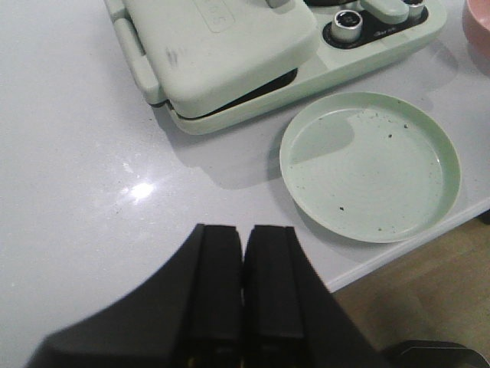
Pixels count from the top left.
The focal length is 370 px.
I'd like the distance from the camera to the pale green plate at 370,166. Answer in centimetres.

Roughly 40.9 centimetres

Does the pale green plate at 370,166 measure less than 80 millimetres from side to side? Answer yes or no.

No

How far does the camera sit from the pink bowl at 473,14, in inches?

Roughly 17.6 inches

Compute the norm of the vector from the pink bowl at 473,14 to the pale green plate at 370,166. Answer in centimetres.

Roughly 22.7 centimetres

